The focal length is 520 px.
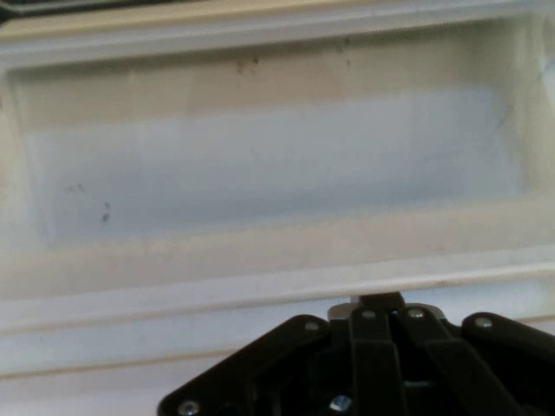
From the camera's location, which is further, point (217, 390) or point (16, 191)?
point (16, 191)

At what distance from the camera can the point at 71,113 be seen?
351 millimetres

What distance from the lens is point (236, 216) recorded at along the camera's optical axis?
0.34m

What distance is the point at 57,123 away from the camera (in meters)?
0.35

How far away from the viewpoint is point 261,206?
344 millimetres

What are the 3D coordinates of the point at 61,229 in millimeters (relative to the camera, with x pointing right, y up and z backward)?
(-142, -14, -346)

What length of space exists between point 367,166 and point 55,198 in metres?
0.20

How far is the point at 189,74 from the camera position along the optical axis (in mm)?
349

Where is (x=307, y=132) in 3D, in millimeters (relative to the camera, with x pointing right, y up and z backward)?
(19, 49, -344)

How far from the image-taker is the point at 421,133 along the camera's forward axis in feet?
1.12

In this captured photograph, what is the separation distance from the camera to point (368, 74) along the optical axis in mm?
343

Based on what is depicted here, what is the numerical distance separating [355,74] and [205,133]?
105 mm

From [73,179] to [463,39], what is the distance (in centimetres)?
27.1

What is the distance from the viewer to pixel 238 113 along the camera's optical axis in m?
0.35

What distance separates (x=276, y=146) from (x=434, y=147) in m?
0.10

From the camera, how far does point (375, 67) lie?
343mm

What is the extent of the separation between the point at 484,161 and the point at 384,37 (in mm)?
103

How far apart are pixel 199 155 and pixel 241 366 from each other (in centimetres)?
24.4

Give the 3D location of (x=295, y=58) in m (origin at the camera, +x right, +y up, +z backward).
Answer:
(0.011, 0.098, -0.346)

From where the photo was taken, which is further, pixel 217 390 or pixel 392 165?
pixel 392 165
